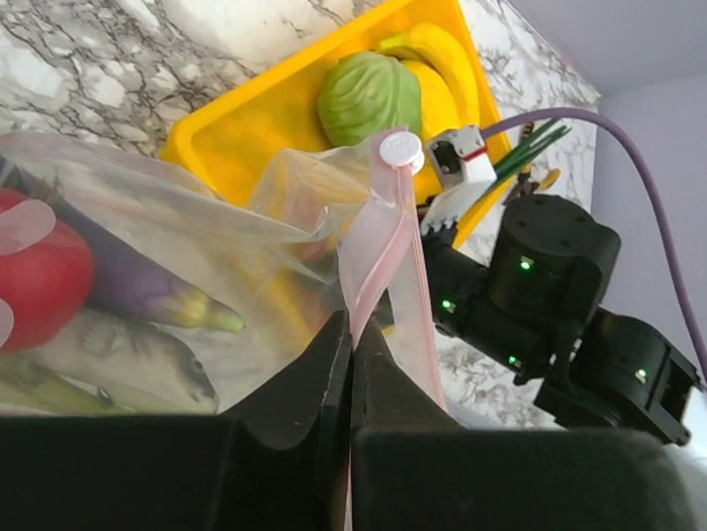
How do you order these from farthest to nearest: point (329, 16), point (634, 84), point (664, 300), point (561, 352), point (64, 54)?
point (634, 84), point (664, 300), point (329, 16), point (64, 54), point (561, 352)

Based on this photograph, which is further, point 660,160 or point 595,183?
point 595,183

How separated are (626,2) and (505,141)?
318 mm

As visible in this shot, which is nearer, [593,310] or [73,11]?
[593,310]

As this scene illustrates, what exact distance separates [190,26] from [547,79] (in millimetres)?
606

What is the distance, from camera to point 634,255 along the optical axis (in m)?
0.892

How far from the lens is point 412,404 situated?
0.085 metres

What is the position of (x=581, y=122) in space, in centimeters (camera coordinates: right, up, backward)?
(40.0, 25.0, -91.0)

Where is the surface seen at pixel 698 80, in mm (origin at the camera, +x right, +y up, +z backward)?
(586, 314, -869)

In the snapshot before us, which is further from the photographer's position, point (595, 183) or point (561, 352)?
point (595, 183)

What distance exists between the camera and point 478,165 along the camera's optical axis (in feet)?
1.213

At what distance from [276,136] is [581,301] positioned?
295 millimetres

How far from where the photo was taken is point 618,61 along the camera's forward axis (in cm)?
86.8

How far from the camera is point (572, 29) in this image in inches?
31.60

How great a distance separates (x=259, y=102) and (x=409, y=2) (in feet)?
0.595

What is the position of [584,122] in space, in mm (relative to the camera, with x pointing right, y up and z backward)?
(409, 253, -919)

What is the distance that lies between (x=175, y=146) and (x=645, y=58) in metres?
0.821

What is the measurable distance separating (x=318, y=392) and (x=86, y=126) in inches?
13.77

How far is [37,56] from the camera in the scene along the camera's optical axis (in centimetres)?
34.8

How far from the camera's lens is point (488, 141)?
62.7cm

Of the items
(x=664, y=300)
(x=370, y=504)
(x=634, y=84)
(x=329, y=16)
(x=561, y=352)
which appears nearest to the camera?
(x=370, y=504)

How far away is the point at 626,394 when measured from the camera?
0.972 feet

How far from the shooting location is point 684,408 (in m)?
0.319
